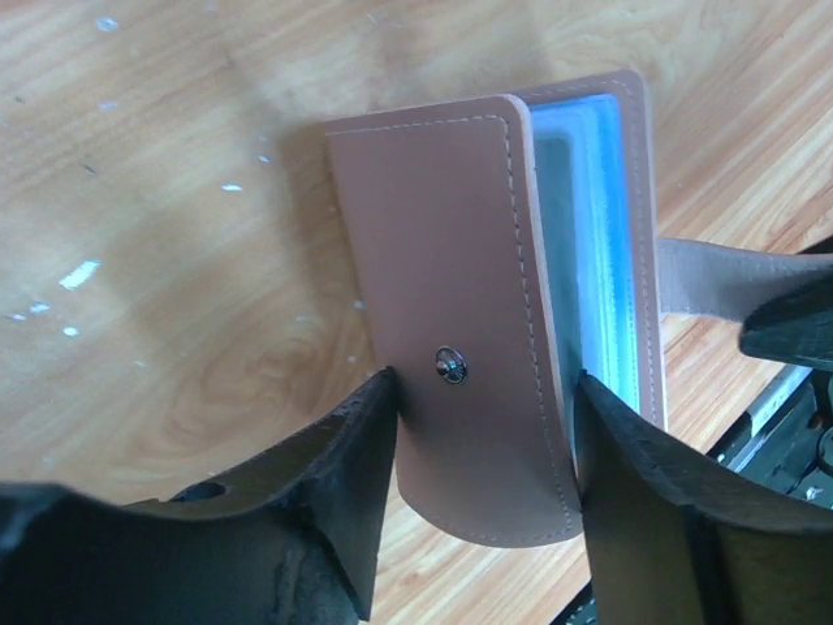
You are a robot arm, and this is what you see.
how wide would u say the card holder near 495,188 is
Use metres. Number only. 0.075
